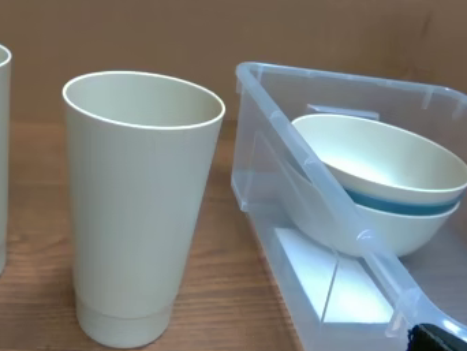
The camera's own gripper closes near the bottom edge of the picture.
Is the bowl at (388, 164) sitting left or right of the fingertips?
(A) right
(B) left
A
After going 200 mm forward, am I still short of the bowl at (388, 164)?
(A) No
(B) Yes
B
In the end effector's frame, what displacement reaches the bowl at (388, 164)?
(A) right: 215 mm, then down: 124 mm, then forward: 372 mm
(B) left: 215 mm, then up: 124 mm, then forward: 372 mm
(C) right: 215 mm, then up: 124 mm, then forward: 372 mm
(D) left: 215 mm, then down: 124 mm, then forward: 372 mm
A
